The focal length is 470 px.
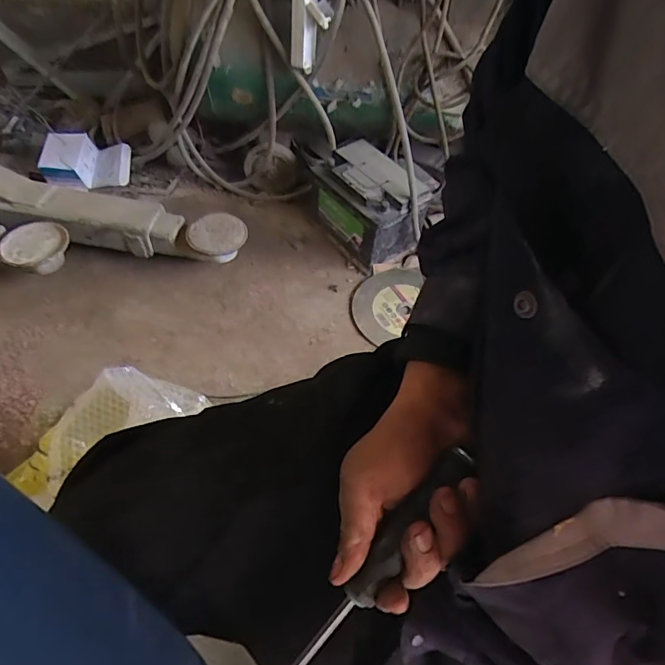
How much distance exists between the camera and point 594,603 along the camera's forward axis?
21.5 cm

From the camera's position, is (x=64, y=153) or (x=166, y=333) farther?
(x=64, y=153)

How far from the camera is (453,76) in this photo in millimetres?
968

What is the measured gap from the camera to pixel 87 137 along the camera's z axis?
1213mm

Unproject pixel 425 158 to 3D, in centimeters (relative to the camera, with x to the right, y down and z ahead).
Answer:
(26.5, -49.4, 132.7)

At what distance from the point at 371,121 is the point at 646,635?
1.07 meters

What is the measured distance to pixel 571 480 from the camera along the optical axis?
21.9 cm

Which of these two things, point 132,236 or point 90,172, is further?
point 90,172

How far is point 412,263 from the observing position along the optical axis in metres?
1.13

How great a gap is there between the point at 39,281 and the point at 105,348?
0.798 ft

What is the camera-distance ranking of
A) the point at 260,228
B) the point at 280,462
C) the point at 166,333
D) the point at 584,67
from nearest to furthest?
1. the point at 584,67
2. the point at 280,462
3. the point at 166,333
4. the point at 260,228

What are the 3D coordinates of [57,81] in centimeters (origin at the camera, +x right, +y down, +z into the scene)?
(-83.6, -76.3, 141.6)

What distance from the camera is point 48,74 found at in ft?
4.55

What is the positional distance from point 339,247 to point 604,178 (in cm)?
96.3

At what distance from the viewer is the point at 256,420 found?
0.45 metres

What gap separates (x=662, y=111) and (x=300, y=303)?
0.89m

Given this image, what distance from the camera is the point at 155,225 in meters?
1.02

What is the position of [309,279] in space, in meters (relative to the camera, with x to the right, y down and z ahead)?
(-0.052, -0.121, 1.072)

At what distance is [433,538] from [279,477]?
0.520 feet

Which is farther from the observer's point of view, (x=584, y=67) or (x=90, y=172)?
(x=90, y=172)

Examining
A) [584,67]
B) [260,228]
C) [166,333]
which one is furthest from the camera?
[260,228]

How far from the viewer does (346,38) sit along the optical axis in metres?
0.97

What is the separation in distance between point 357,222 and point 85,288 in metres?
0.61
